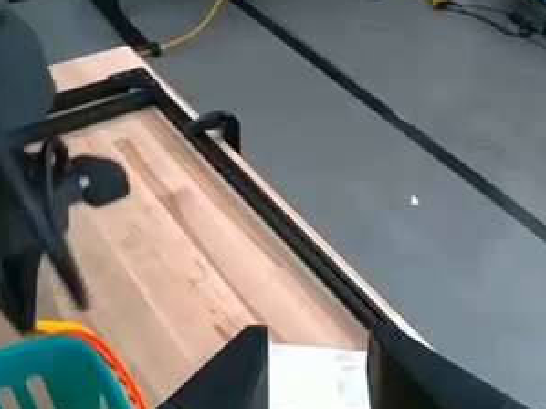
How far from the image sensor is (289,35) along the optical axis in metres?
3.202

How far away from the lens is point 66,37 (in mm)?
2961

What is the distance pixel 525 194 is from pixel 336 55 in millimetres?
1212

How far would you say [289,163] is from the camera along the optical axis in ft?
7.894

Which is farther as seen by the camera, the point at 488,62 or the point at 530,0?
the point at 530,0

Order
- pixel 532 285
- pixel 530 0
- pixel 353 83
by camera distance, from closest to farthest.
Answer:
1. pixel 532 285
2. pixel 353 83
3. pixel 530 0

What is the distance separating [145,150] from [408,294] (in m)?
1.296

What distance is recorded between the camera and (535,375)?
1.741 metres

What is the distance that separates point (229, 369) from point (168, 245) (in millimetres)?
664

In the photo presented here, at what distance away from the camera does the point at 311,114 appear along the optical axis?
267.2 centimetres

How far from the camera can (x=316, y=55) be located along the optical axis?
3071mm

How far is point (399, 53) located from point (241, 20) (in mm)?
855

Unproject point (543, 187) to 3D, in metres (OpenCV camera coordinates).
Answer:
(1.092, -0.068, 2.414)

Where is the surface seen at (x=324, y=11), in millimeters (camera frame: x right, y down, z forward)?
(287, -1075, 3421)

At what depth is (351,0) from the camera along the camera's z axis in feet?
11.696

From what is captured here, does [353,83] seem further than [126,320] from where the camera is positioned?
Yes

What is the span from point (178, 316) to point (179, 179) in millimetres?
236

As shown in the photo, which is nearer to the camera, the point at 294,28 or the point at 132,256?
the point at 132,256

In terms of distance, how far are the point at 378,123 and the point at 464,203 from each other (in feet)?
1.878

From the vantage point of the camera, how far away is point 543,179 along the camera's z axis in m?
2.445

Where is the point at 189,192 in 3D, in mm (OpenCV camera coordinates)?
(-114, -15, 810)

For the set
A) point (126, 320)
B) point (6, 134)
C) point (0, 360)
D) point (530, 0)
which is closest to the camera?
point (6, 134)

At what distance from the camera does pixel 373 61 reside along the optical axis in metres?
3.056
